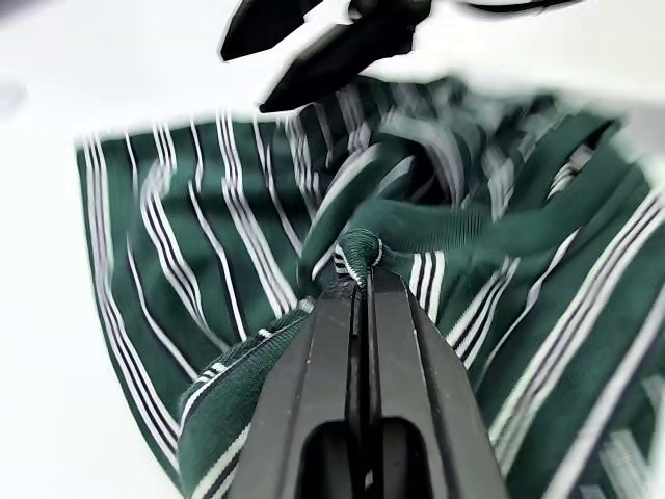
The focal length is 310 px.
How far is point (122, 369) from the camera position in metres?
0.139

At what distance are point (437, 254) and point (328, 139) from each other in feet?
0.388

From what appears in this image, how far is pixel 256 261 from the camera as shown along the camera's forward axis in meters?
0.162

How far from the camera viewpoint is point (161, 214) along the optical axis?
0.176 meters

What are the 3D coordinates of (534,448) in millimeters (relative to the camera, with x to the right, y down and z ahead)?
(66, 63, 108)

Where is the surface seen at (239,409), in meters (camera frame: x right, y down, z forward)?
(-0.024, 0.034, 0.075)

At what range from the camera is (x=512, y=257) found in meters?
0.143

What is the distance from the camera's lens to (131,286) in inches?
6.30

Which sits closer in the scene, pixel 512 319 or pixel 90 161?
pixel 512 319

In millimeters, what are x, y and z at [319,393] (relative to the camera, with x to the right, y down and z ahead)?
(-4, 23, 58)

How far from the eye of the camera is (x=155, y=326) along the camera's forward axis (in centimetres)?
13.7

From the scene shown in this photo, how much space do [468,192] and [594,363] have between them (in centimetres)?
9.9

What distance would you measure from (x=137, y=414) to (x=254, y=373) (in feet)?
0.289

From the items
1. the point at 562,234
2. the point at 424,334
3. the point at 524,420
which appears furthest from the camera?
the point at 562,234

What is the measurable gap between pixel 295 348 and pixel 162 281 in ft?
0.393

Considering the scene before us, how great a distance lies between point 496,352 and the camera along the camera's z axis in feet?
0.402

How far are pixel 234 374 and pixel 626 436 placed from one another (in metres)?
0.141

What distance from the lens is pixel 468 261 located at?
13.1 cm

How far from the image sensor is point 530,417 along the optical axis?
0.372 ft

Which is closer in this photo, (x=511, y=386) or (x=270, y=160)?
(x=511, y=386)

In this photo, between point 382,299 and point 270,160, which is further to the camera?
point 270,160

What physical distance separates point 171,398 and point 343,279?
8.4 centimetres

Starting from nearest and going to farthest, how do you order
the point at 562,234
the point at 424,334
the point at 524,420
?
the point at 424,334 → the point at 524,420 → the point at 562,234
